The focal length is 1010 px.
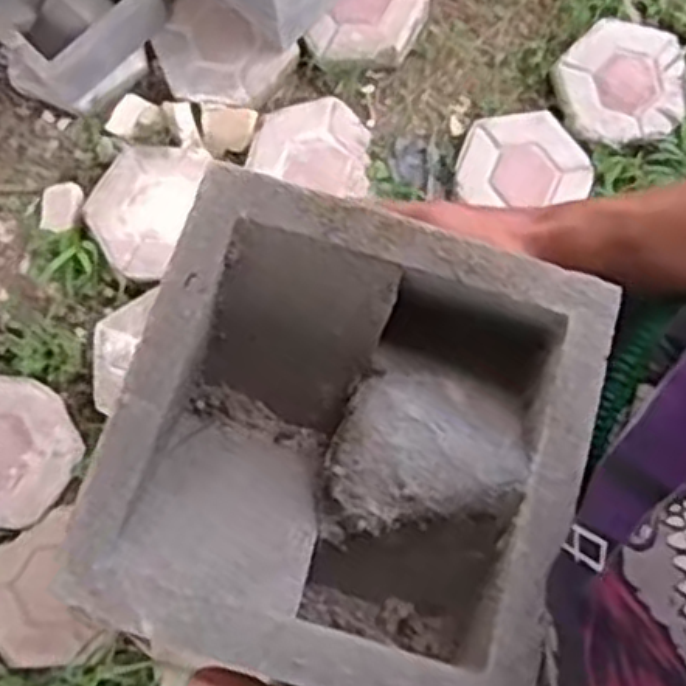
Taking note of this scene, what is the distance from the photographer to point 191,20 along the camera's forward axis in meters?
1.460

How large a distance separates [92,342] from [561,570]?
1131mm

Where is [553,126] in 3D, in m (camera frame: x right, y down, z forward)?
(0.312, -0.321, 1.459)

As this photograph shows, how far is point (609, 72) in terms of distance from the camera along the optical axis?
4.816 feet

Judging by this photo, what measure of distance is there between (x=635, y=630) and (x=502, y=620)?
7.3cm

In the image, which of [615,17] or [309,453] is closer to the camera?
[309,453]

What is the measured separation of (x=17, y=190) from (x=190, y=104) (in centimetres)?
27.7

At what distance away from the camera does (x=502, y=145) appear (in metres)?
1.451

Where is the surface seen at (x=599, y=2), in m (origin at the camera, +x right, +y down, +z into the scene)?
(0.395, -0.524, 1.497)

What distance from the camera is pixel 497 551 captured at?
440 millimetres

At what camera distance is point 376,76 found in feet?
4.925

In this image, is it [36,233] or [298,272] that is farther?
[36,233]

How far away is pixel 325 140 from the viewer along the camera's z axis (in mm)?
1444

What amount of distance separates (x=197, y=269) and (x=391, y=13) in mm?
1129

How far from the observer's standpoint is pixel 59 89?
55.03 inches

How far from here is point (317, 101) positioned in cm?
145.1

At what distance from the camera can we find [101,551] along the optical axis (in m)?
0.412

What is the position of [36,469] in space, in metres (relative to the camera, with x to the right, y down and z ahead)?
(-0.399, 0.162, 1.369)

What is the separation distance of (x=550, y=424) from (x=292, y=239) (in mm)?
140

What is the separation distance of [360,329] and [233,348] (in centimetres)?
6.0
